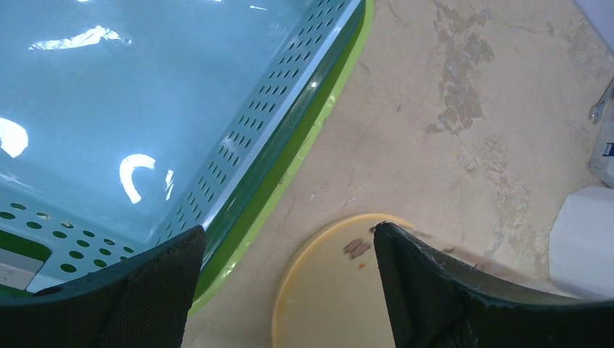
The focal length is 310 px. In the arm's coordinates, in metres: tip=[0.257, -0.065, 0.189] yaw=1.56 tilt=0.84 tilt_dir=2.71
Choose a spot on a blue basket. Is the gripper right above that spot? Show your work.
Blue basket: pixel (152, 87)
Going straight down, the gripper lands at: (246, 200)
Gap right in the image ≈ -0.065 m
Gap up in the image ≈ 0.092 m
Image right, in the arm's axes = (cos(yaw), sin(yaw)) = (cos(1.56), sin(1.56)) = (0.011, 1.000)
Image up, in the arm's axes = (-sin(yaw), cos(yaw)) = (-1.000, 0.011)
Move = gap right × image right + gap up × image up = -0.065 × (0.011, 1.000) + 0.092 × (-1.000, 0.011) = (-0.093, -0.064) m
New position = tip + move = (0.257, -0.065) + (-0.093, -0.064) = (0.164, -0.129) m
Distance to move = √((-0.093)² + (-0.064)²) = 0.113 m
Lined up (within 0.02 m)? 0.113 ≥ 0.02, so no
